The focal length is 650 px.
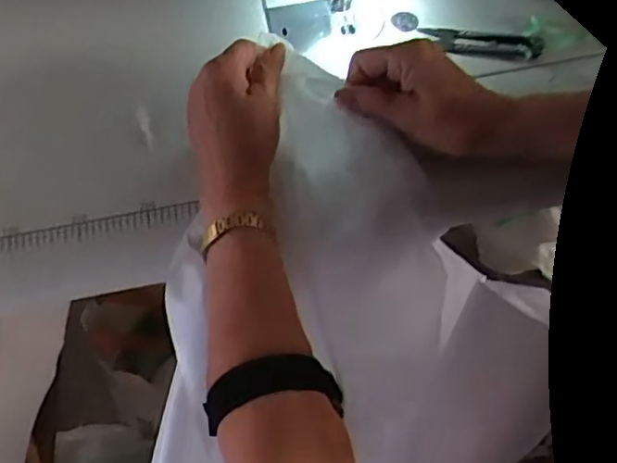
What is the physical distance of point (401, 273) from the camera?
490 millimetres

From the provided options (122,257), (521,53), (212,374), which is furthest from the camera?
(521,53)

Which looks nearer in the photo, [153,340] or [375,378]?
[375,378]

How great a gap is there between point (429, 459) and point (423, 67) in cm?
25.9

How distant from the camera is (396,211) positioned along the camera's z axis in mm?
461

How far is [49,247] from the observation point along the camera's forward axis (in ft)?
1.52

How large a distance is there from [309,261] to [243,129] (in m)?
0.11

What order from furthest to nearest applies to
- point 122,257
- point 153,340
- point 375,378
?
point 153,340 → point 122,257 → point 375,378

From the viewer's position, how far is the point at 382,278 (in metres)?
0.49

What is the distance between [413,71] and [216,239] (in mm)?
174

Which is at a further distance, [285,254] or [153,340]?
[153,340]

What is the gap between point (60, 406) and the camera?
986 mm

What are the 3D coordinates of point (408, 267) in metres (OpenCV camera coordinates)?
(0.075, 0.027, 0.489)

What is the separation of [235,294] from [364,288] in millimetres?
142

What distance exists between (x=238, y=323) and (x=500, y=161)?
217mm

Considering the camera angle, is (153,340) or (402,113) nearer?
(402,113)

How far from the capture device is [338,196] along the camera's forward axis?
17.75 inches

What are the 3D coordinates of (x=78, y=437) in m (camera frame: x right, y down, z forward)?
(-0.350, 0.313, 0.992)

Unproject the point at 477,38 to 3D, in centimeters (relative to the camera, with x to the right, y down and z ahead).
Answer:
(13.7, -15.6, 52.9)

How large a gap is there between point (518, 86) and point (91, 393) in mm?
787

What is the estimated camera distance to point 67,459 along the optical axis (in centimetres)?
98.0

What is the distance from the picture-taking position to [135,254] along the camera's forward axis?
0.47 m

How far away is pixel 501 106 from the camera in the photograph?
0.43 m
